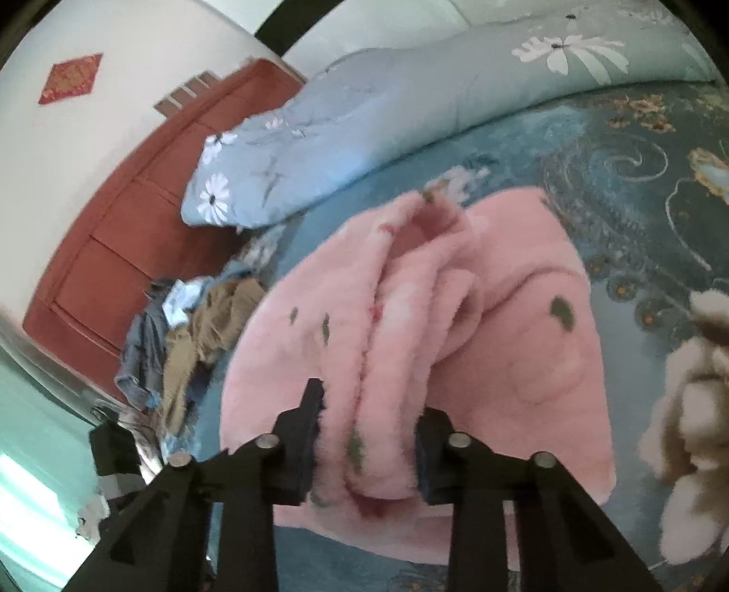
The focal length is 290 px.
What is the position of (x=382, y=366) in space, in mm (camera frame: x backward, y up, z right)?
(-97, -24, 6)

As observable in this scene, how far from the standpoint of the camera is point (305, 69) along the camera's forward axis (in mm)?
1416

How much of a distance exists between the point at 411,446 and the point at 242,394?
0.553 feet

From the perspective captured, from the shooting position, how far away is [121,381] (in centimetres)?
45.1

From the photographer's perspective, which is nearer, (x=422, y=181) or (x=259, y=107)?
(x=422, y=181)

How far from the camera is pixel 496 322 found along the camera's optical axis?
0.122 meters

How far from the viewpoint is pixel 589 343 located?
9.7cm

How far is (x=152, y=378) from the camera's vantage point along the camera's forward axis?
0.473 m

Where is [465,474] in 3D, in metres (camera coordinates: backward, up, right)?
(-0.062, -0.046, 0.027)

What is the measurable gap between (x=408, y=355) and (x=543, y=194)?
0.165 m

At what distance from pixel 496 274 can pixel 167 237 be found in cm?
106.1

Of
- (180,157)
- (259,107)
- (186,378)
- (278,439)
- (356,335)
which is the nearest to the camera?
(278,439)

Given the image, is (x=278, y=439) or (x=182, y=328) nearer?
(x=278, y=439)

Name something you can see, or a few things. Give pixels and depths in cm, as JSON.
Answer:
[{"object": "red wooden headboard", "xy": [123, 223], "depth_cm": 73.5}, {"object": "pink garment", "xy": [526, 317], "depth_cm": 11.5}]

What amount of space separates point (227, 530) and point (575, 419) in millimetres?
121

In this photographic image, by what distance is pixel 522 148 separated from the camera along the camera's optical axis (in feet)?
0.869

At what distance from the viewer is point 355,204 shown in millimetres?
476

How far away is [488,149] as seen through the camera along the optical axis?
1.005 ft
